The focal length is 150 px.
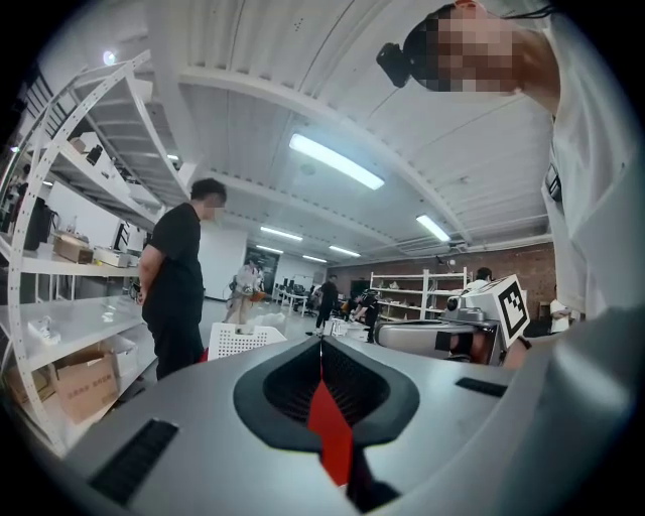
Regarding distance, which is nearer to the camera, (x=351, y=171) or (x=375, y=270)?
(x=351, y=171)

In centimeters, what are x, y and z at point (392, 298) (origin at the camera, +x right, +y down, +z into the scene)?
(231.4, 122.3, 457.6)

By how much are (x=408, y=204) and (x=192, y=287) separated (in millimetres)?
3295

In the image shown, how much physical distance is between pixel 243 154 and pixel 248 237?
12.068 ft

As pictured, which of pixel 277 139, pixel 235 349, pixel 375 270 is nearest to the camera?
pixel 235 349

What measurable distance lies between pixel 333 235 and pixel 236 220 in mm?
3162

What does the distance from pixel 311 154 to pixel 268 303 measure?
16.119 feet

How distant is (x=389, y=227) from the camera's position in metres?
3.691

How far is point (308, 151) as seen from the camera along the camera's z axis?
1462 millimetres

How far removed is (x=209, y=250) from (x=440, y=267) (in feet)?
24.601

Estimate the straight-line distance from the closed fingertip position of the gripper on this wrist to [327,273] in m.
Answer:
5.905

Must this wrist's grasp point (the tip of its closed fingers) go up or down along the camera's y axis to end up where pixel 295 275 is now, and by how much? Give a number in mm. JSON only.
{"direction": "down", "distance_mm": 481}

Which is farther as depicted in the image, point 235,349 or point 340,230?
point 340,230

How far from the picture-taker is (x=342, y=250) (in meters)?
5.040

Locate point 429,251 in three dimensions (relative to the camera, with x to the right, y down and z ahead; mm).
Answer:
(3154, -275, 3862)

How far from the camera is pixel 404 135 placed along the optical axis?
1324 millimetres

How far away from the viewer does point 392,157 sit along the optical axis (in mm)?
1540

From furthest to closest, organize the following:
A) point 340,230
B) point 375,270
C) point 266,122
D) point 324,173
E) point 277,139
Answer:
1. point 375,270
2. point 340,230
3. point 324,173
4. point 277,139
5. point 266,122

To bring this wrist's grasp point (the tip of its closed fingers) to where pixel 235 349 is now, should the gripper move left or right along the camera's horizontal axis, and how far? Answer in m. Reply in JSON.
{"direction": "left", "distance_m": 0.361}

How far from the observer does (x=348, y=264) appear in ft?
19.983

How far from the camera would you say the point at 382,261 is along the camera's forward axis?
5.208 m

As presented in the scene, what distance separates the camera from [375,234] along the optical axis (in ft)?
13.379

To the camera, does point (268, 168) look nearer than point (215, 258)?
Yes

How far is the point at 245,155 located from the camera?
202.3 cm

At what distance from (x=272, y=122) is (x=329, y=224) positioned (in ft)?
9.560

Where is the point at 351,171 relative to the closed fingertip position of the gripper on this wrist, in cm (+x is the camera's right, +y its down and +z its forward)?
(36.0, -112.8, 155.6)

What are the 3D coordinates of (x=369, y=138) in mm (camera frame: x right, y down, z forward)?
(541, -1362, 1386)
